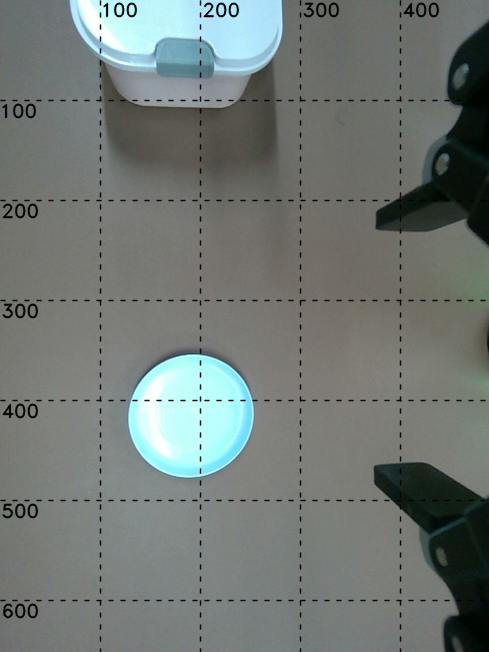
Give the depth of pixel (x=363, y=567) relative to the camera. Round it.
approximately 67 cm
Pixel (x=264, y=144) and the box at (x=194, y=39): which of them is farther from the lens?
pixel (x=264, y=144)
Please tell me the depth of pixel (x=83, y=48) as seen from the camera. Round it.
approximately 56 cm
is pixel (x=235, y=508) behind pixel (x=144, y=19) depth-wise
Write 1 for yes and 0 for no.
1
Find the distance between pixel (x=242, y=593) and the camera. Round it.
approximately 63 cm
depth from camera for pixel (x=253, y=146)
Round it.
approximately 61 cm
